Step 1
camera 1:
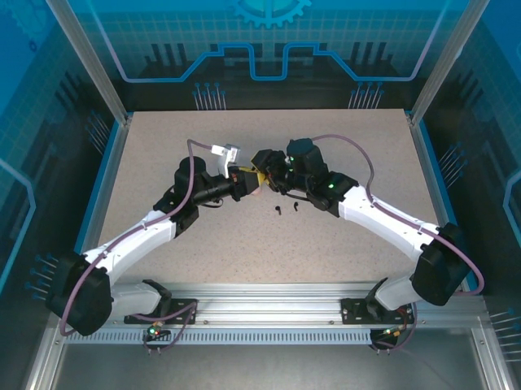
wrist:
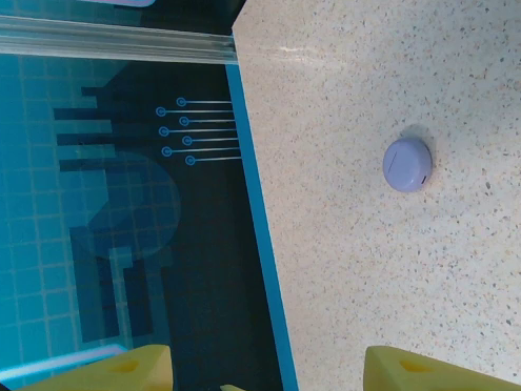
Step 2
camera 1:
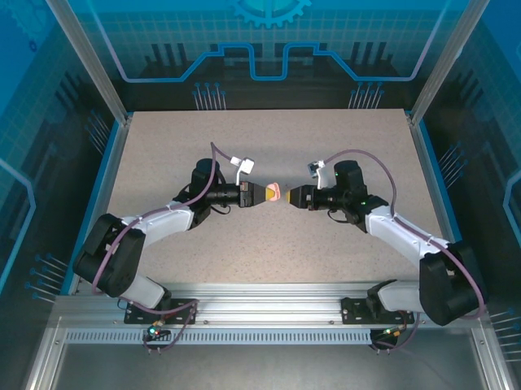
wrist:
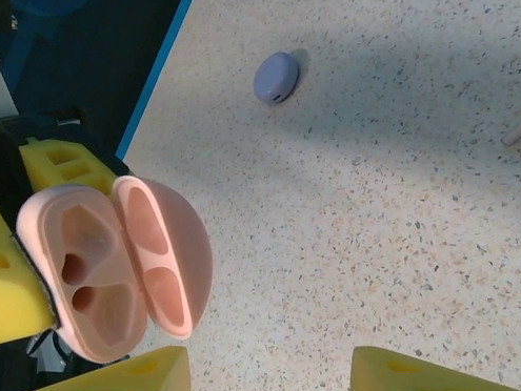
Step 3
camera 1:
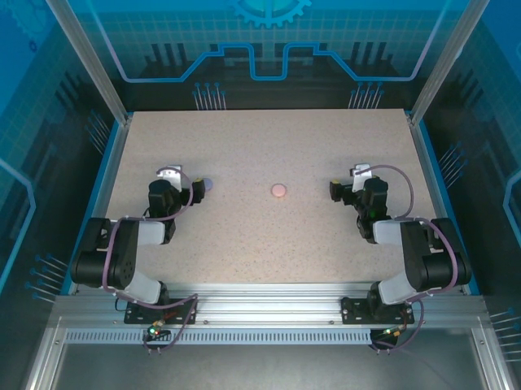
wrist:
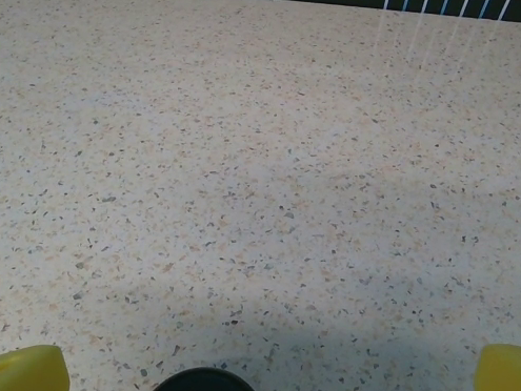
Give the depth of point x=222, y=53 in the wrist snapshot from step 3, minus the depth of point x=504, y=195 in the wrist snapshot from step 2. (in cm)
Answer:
12.6 centimetres
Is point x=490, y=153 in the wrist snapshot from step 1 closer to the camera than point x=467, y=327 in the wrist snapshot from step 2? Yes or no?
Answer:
no
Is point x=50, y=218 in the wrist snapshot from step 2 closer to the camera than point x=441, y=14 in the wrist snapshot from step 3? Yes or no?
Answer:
yes
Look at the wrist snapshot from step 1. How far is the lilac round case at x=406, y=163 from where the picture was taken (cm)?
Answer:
36.3 centimetres
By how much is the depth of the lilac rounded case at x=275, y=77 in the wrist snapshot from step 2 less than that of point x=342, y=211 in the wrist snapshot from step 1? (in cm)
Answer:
10.6 centimetres
